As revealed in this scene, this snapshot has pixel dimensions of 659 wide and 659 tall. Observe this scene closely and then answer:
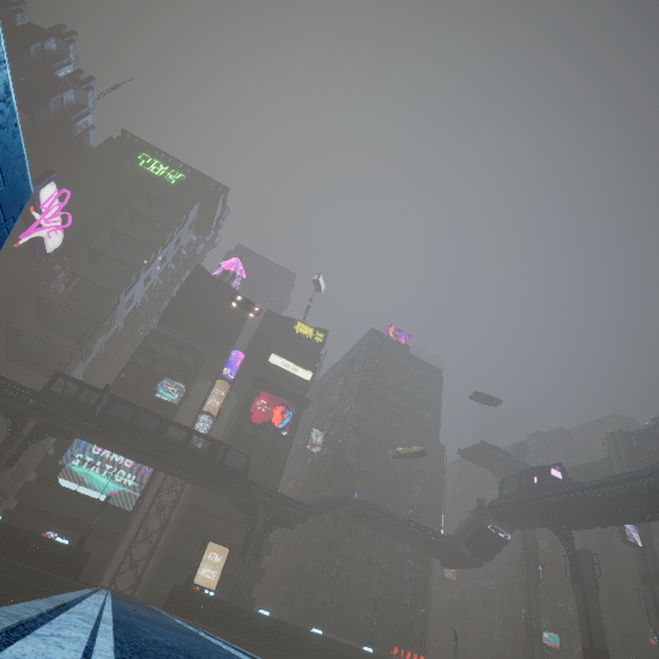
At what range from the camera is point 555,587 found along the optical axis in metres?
71.3

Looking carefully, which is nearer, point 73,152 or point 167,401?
point 167,401

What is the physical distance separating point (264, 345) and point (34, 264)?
37.3m

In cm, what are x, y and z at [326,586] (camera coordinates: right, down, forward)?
(-44, 3195, 4782)

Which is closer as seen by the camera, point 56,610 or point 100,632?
point 100,632

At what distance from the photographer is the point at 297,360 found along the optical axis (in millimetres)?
64512

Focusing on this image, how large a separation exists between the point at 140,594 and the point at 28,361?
33.8m

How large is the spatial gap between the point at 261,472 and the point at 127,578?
49196mm

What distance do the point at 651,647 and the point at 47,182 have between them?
117536 millimetres

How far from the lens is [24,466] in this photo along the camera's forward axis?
49.1m

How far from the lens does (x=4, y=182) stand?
1.92 meters

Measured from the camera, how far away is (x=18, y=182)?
6.61 ft

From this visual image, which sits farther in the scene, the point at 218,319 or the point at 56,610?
the point at 218,319

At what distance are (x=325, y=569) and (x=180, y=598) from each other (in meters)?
21.0

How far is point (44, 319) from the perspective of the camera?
54784mm

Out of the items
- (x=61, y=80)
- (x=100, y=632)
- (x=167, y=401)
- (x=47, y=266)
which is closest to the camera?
(x=100, y=632)

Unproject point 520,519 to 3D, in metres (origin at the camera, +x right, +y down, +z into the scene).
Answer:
(20.97, 20.93, 43.05)

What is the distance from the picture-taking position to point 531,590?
176ft

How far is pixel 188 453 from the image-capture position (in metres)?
40.2

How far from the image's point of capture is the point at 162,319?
58.5 metres

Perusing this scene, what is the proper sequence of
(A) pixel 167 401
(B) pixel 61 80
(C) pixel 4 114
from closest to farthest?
(C) pixel 4 114
(A) pixel 167 401
(B) pixel 61 80

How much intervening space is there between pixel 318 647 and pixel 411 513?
25865 mm

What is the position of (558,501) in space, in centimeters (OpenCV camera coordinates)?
(2226, 1675, 3816)
